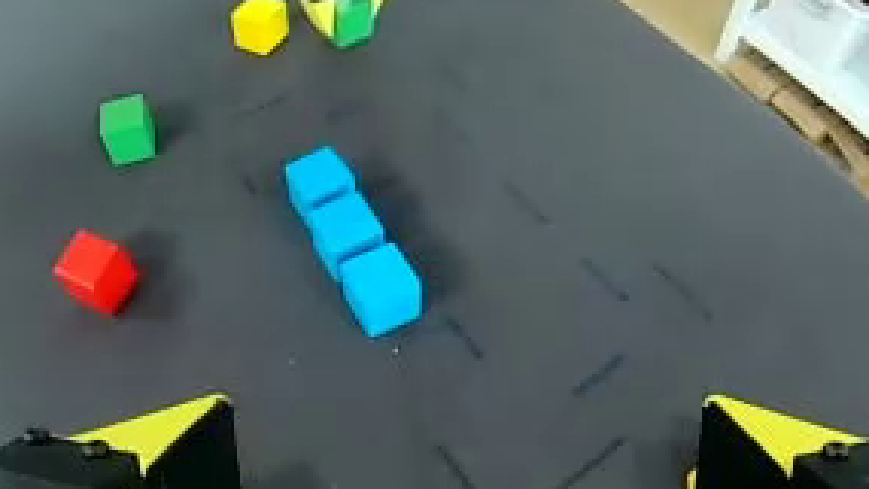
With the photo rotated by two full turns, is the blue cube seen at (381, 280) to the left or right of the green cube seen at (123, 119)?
right

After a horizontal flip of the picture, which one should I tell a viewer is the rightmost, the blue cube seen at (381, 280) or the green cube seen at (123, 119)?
the green cube

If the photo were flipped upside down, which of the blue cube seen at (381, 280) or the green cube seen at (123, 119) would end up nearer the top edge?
the blue cube

